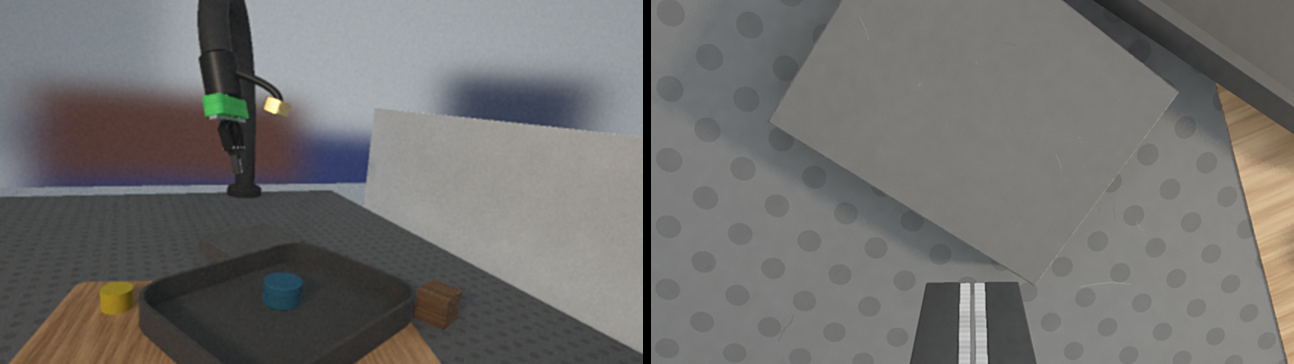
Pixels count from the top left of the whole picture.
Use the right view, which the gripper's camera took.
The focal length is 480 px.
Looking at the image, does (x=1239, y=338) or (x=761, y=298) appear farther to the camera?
(x=1239, y=338)

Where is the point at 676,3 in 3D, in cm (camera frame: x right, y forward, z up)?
(-12.7, 20.7, 7.7)

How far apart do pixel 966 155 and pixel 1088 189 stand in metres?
0.059

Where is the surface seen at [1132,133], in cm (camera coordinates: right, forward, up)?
(7.2, 21.7, 2.2)

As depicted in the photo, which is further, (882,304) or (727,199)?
(882,304)

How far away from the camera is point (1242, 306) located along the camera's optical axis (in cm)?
27.3

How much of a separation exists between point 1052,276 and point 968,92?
11.1 centimetres

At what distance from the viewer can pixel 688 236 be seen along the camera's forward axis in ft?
0.760

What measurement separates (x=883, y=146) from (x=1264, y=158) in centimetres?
19.6

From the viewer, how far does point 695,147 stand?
222mm

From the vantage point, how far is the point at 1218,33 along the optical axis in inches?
9.08

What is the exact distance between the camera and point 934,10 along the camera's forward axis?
196mm

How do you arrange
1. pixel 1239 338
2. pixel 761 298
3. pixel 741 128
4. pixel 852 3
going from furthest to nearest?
pixel 1239 338, pixel 761 298, pixel 741 128, pixel 852 3

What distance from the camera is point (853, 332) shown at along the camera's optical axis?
0.252 metres

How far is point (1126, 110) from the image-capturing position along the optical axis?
0.214 metres

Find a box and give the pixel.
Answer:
(976, 115)

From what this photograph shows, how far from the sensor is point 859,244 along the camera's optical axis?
241 millimetres

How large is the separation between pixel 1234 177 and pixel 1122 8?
11.1 centimetres
